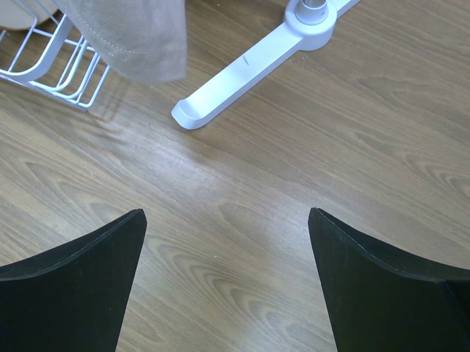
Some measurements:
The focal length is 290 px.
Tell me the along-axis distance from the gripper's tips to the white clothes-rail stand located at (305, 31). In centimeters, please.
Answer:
about 23.5cm
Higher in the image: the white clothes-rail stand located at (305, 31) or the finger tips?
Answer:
the white clothes-rail stand located at (305, 31)
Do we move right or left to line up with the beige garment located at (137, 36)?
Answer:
left
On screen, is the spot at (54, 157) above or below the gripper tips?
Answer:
above
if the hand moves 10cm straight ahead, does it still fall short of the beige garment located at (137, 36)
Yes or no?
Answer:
no
